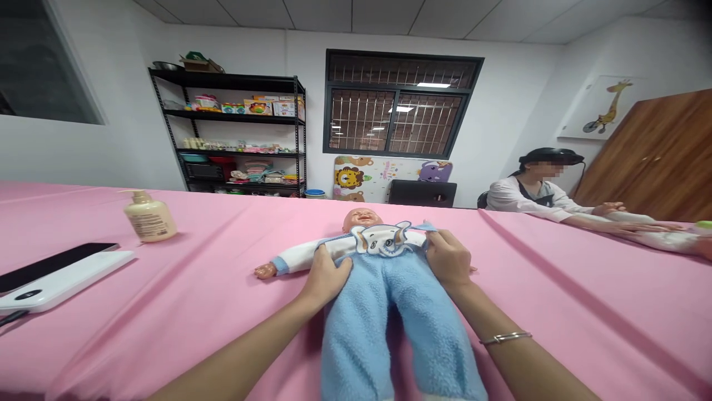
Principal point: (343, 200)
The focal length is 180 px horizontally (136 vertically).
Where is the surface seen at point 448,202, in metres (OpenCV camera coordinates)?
(1.643, 0.049, 2.785)

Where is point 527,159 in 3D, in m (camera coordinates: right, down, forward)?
(1.125, -0.328, 1.090)

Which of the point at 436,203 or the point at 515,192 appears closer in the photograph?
the point at 515,192

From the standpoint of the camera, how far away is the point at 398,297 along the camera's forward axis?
0.250 m

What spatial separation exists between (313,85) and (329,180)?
4.646ft

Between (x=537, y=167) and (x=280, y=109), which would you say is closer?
(x=537, y=167)

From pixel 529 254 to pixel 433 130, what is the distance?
259.1cm

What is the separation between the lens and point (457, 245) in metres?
0.285

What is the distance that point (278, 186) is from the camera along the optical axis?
236.2 centimetres

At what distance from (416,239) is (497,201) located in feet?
3.576

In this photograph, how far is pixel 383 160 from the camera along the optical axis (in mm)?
2379

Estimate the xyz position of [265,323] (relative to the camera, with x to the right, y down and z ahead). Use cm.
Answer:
(-9.5, 19.8, 21.5)

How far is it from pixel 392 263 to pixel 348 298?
10.0 cm

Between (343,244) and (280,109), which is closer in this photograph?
(343,244)

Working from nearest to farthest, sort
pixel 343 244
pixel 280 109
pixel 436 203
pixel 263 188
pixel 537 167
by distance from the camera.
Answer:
pixel 343 244 < pixel 537 167 < pixel 280 109 < pixel 263 188 < pixel 436 203

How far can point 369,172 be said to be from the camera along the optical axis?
237.3 cm

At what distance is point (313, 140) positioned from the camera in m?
2.222

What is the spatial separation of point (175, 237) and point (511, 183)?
1667mm

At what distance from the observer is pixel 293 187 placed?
2.290 metres

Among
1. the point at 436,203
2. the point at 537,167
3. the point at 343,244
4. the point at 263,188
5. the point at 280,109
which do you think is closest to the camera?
the point at 343,244

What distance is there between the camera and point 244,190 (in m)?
2.495

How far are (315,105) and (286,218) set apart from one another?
207.9 centimetres

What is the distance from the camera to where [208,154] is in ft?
7.294
